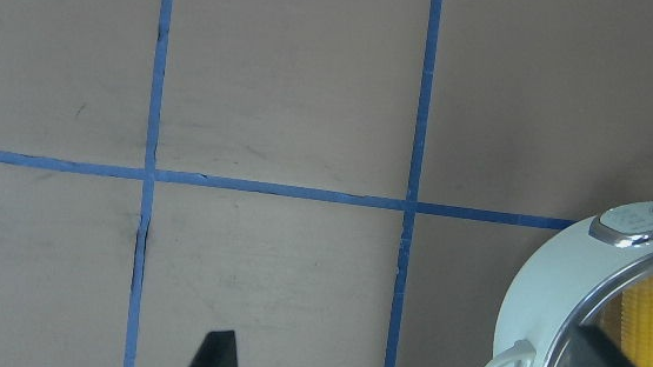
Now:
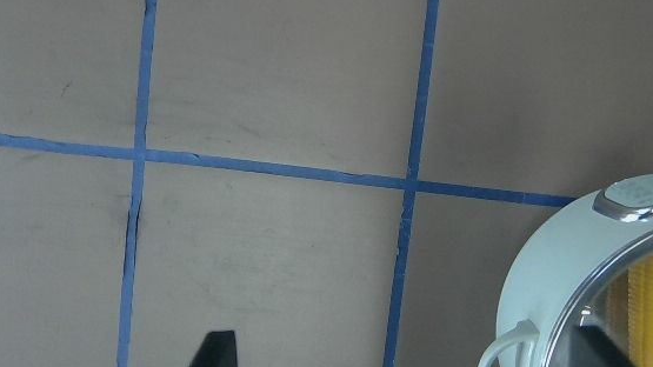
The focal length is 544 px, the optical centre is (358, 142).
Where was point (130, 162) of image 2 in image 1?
[140, 182]
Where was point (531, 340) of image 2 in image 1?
[528, 359]
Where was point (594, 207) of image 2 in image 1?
[590, 232]
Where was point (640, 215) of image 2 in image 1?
[633, 241]
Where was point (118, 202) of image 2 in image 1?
[127, 221]
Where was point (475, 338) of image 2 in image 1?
[473, 356]
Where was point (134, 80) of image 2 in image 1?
[146, 103]
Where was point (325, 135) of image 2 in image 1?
[329, 158]
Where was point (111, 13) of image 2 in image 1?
[125, 39]
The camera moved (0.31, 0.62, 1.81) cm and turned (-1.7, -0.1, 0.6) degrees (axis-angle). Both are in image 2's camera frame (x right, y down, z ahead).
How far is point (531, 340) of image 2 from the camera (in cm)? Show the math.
Same point in image 1: (528, 359)
Lens distortion: small
With the camera's turn undone = (528, 359) rotated by (1.7, 0.1, -0.6) degrees = (529, 339)
Parallax in x = 529 - 531 = -2 px, too small to triangulate
Estimated depth ≈ 35.8 cm
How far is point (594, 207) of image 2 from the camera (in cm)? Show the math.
Same point in image 1: (590, 232)
Lens distortion: small
With the camera's turn undone = (590, 232) rotated by (1.7, 0.1, -0.6) degrees = (591, 213)
Parallax in y = 213 - 207 = 6 px, too small to triangulate
Estimated depth ≈ 39.9 cm
